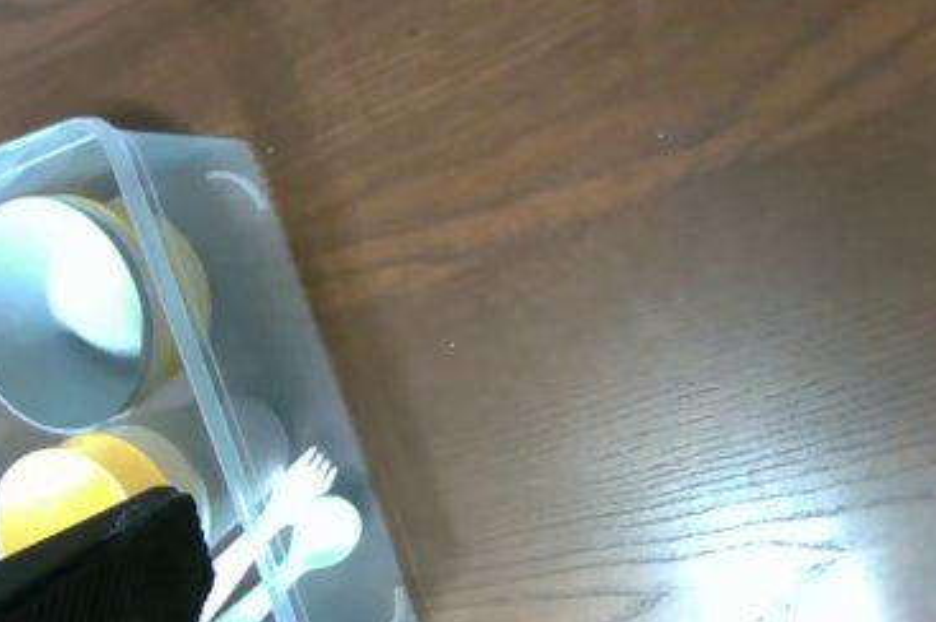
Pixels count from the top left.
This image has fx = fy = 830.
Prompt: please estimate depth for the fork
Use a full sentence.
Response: In this image, the depth of the fork is roughly 38.7 centimetres.

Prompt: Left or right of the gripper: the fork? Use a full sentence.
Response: Relative to the gripper, the fork is on the left.

